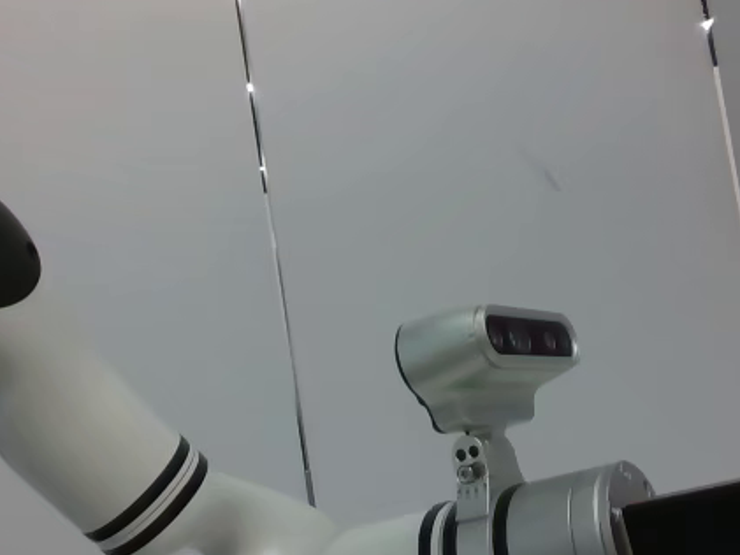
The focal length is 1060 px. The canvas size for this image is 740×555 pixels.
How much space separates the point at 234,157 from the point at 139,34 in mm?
121

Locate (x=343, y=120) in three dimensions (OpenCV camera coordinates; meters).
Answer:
(-0.021, -0.127, 0.872)

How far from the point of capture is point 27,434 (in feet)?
1.488

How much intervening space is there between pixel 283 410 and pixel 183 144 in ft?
0.733

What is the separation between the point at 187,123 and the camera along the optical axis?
852mm

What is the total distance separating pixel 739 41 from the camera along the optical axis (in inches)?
35.46

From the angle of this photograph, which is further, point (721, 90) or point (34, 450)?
point (721, 90)

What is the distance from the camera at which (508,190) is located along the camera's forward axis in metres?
0.885

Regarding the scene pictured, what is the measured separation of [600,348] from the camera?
879mm

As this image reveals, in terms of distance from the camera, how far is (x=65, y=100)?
33.04 inches

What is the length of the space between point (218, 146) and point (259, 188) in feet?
0.150

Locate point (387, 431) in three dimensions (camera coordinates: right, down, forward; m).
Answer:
(0.014, 0.122, 0.839)

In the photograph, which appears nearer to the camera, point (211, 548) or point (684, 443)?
point (211, 548)

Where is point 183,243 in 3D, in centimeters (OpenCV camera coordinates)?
(-14.5, -2.7, 83.7)

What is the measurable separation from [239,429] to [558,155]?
1.141ft

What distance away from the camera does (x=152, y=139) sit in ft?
2.774

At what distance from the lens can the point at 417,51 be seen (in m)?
0.891

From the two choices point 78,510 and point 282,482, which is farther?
point 282,482

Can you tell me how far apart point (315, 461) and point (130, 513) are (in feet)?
1.221

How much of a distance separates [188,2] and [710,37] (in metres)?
0.444

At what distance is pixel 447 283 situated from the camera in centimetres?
86.5
